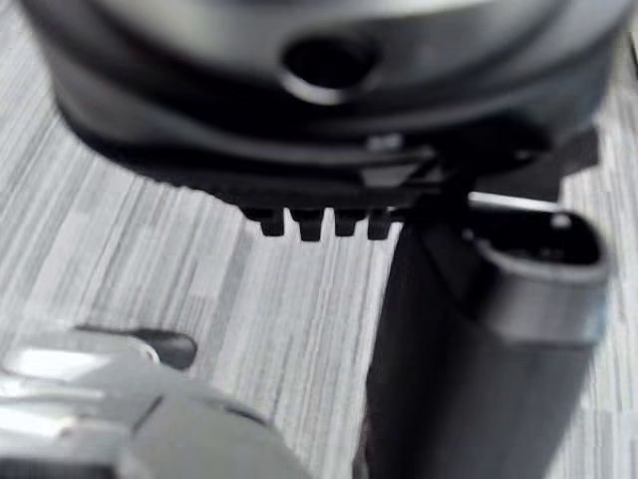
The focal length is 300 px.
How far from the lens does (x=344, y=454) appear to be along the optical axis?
1.713 ft

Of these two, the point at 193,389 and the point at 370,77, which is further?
the point at 193,389

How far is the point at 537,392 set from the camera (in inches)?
1.94

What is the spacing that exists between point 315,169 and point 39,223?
668mm

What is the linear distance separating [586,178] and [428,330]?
1.088m

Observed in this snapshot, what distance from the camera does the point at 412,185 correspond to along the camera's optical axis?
62 mm

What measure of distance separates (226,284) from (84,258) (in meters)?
0.238

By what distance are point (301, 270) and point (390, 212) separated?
0.472 meters

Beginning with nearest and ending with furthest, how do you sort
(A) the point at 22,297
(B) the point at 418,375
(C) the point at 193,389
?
(B) the point at 418,375
(C) the point at 193,389
(A) the point at 22,297

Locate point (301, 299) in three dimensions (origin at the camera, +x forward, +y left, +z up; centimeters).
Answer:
(54.4, 5.6, -7.6)

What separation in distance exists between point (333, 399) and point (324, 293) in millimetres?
187

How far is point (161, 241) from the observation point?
1.693ft

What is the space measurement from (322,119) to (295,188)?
0.018m

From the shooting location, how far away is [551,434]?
58mm

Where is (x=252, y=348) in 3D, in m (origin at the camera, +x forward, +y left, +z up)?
(0.509, 0.136, -0.154)

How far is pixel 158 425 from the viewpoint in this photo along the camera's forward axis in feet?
0.180

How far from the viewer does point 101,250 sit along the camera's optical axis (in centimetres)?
50.5

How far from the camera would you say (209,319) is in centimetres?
50.3

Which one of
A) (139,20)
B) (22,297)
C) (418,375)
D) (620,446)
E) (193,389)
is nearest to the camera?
(139,20)

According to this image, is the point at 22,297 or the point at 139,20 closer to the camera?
the point at 139,20

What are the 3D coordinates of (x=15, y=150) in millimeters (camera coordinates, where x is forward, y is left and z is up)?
(517, 563, 194)

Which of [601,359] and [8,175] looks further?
[601,359]

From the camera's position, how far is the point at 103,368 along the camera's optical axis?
163mm
